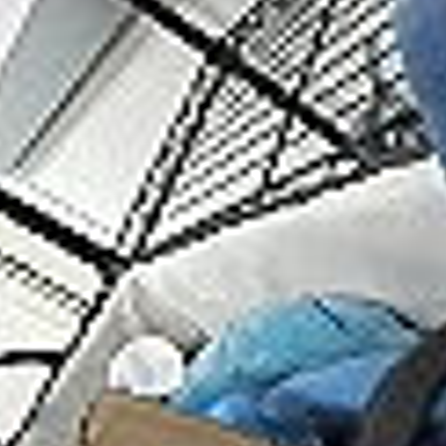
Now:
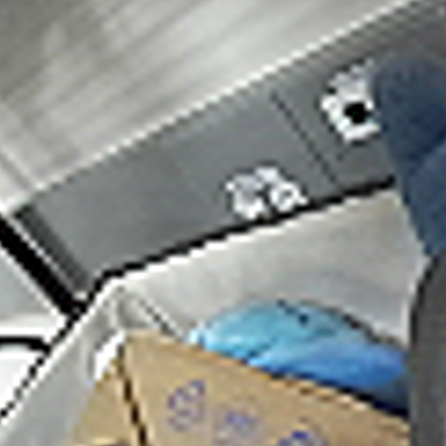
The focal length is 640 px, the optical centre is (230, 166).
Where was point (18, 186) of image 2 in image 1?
out of view
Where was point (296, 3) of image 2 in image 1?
out of view
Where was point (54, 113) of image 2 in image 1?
out of view
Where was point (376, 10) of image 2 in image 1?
out of view
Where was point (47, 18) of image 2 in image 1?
out of view
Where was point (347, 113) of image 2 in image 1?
out of view
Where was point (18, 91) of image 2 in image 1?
out of view
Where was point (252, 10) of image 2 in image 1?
out of view
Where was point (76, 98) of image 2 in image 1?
out of view
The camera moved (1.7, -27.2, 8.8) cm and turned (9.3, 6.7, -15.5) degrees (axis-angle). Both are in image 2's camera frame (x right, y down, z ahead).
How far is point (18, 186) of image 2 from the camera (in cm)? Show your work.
In image 1: out of view, so can't triangulate
Estimated depth ≈ 74.0 cm
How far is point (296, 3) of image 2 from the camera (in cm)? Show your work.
In image 1: out of view, so can't triangulate
Estimated depth ≈ 41.4 cm
